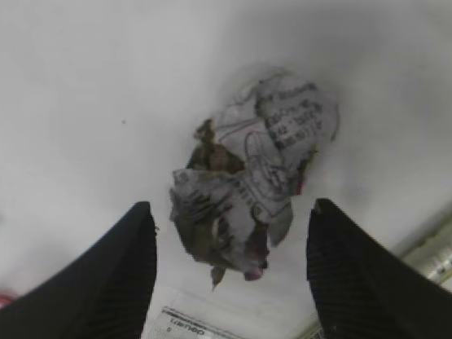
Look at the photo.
The span of the crumpled paper wad seen at x=248, y=180 along its longest direction is 0.06 m.
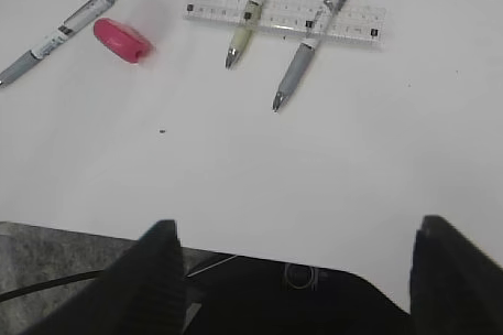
The span of the pink sharpener seen at x=121, y=40 along its longest direction is 0.05 m.
